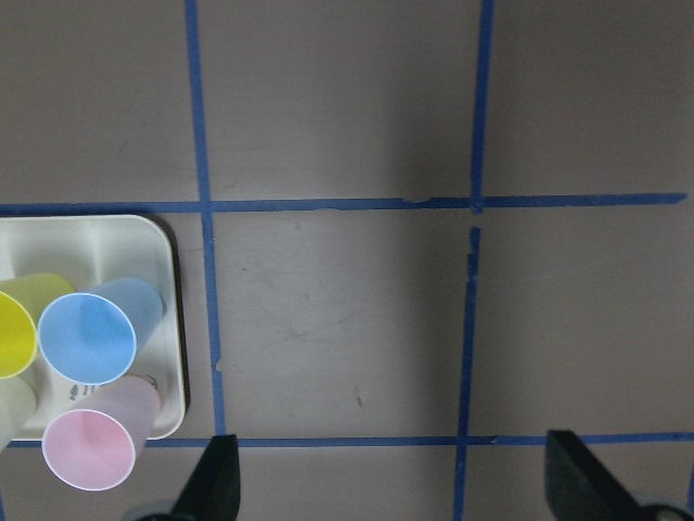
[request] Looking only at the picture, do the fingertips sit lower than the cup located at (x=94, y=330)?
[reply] yes
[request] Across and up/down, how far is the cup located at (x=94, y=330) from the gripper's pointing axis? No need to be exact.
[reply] left: 23 centimetres, down: 3 centimetres
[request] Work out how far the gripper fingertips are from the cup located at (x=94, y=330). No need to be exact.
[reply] roughly 35 centimetres
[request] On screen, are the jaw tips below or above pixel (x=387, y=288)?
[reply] below
